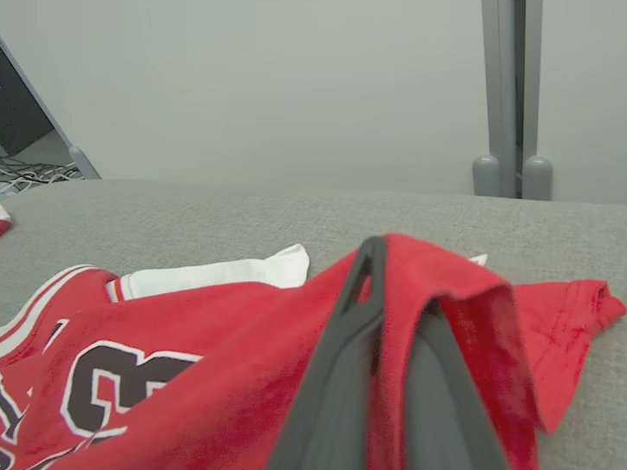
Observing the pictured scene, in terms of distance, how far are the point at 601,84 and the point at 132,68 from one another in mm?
772

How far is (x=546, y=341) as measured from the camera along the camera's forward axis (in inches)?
7.20

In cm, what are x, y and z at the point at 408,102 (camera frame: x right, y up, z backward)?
(13.2, 18.6, -57.8)

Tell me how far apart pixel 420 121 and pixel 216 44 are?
34.3 cm

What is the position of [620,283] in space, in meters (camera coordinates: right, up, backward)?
(0.170, -0.027, -0.211)

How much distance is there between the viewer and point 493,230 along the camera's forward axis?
282mm

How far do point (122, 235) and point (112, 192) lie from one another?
0.144 m

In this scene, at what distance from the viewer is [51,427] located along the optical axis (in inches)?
8.28

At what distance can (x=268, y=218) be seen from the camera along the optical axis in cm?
37.8

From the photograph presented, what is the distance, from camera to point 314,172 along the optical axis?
76.5 cm

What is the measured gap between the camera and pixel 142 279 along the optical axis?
274 millimetres

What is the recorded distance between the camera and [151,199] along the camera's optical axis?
480mm

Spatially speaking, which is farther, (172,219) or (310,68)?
(310,68)

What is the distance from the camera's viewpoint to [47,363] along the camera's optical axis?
225mm

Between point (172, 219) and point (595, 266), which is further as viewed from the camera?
point (172, 219)

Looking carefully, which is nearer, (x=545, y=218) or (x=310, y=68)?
(x=545, y=218)

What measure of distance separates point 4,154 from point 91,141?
1333mm

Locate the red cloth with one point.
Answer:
[463,309]
